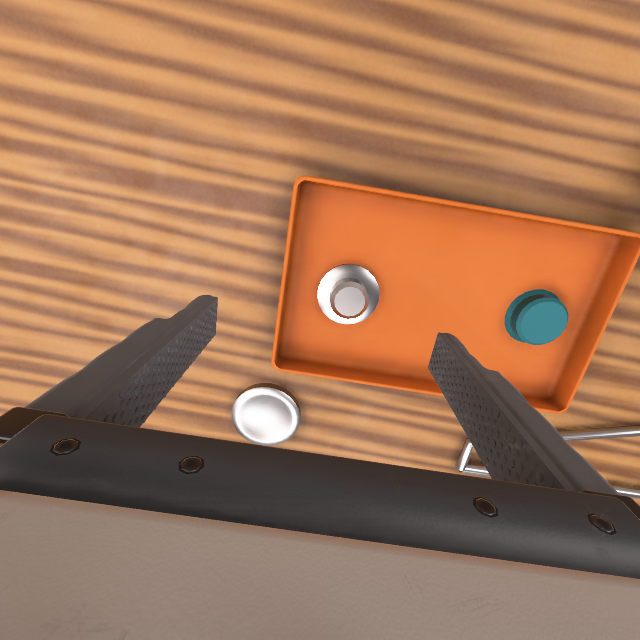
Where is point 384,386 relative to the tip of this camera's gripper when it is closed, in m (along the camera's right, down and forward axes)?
(0.060, 0.058, 0.138)

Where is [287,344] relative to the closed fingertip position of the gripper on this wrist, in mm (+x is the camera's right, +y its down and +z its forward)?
(-37, 17, 154)

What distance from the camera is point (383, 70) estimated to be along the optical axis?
284 mm

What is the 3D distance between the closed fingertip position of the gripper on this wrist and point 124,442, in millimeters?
145

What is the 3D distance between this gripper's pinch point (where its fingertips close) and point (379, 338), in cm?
16.0

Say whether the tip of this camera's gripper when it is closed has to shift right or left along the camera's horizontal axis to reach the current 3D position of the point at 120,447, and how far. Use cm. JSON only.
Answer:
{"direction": "left", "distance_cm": 4.3}

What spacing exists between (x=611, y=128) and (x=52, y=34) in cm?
46.3

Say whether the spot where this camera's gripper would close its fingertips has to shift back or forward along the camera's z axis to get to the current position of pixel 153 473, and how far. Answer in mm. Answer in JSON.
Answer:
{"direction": "back", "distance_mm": 143}

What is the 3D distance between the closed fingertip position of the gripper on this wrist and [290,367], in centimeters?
14.7

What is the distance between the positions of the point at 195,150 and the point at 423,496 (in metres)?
0.326

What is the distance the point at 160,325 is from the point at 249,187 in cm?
20.5

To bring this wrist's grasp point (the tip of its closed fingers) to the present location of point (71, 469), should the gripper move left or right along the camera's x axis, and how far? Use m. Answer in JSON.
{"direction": "left", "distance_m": 0.048}

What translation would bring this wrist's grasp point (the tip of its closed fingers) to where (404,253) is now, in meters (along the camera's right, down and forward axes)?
(0.076, -0.070, 0.120)

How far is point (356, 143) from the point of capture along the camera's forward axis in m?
0.302

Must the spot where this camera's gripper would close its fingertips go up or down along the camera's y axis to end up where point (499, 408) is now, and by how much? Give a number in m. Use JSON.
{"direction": "down", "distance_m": 0.025}

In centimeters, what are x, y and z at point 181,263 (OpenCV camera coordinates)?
(-13.4, -5.5, 34.0)

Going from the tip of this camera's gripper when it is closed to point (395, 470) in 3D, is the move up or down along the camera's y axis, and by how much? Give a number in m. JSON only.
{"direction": "down", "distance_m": 0.025}

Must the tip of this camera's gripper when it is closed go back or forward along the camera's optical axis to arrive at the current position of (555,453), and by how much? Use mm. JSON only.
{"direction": "back", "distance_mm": 100}

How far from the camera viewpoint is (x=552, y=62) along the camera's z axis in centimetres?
27.9

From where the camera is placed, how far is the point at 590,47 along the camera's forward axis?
0.904ft
